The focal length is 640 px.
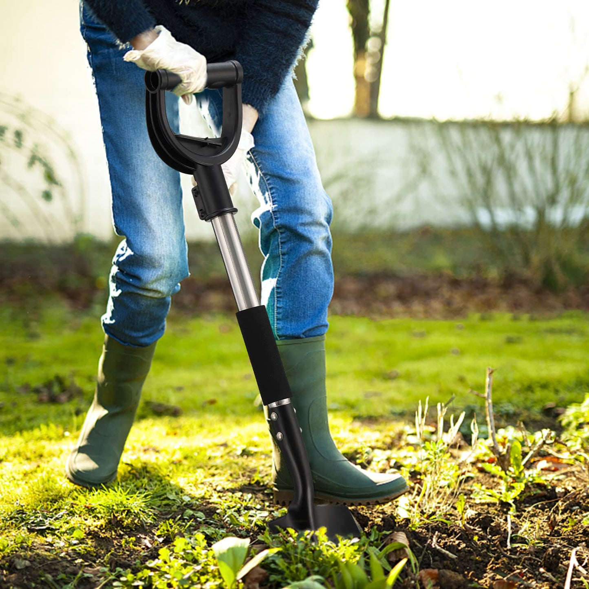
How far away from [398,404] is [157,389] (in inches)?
50.1

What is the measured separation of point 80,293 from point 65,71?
247cm

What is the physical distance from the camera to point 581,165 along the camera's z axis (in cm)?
582

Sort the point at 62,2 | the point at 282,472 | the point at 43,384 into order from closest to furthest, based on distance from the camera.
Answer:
1. the point at 282,472
2. the point at 43,384
3. the point at 62,2

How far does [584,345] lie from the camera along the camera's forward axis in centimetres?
415

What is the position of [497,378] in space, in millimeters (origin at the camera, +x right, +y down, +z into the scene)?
(1041, 432, 3289)

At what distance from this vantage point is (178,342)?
176 inches

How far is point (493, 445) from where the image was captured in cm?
185

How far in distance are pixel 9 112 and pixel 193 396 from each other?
104 inches

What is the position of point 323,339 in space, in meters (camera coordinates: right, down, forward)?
(0.08, 0.13, 1.81)

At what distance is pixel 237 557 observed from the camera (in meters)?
1.28

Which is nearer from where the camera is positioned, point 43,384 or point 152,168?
point 152,168

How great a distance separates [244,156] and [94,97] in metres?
0.53

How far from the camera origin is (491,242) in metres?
6.45

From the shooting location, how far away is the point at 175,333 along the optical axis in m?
4.77

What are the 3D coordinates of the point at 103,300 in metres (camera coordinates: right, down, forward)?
(-1.64, 0.05, 5.52)

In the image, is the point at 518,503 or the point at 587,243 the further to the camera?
the point at 587,243

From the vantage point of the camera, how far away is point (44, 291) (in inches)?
233

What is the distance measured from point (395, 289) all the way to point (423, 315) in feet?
3.72

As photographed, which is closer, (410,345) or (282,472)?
(282,472)

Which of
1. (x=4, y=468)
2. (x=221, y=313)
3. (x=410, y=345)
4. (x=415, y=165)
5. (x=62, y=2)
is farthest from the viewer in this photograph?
(x=415, y=165)

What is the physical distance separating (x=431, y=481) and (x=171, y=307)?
4.22 metres

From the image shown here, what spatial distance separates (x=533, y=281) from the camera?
243 inches
